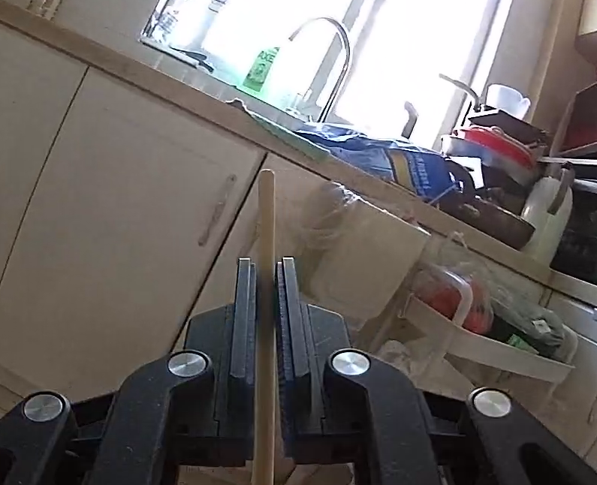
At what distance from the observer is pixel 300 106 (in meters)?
1.410

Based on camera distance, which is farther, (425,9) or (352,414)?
(425,9)

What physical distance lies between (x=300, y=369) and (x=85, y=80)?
2.696 ft

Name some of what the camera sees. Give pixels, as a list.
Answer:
- chopstick [264, 268]

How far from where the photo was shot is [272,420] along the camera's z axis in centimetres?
11.7

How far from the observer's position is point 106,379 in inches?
33.99

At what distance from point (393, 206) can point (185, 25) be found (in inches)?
36.46

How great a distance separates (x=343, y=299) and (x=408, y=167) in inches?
15.18

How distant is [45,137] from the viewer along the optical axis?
2.459 ft

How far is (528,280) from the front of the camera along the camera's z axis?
3.263ft

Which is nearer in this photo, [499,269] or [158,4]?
[499,269]

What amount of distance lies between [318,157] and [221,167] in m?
0.178

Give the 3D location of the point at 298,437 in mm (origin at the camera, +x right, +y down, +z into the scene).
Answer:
(1, 34, 75)

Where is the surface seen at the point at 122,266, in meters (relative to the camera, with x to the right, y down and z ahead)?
(-0.324, 0.052, 0.821)

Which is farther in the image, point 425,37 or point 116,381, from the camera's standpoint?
point 425,37

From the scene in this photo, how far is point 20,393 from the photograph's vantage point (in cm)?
85.5

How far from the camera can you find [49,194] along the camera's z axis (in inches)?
30.41

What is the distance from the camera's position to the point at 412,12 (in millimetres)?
1469
